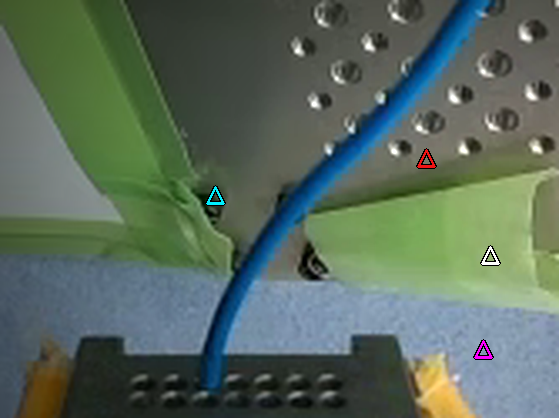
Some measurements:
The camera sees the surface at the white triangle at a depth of 320 mm.
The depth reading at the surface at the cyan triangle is 347 mm.
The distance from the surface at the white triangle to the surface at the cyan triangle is 94 mm.
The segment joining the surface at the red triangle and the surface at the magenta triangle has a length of 145 mm.
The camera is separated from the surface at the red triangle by 311 mm.
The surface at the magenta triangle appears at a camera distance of 429 mm.
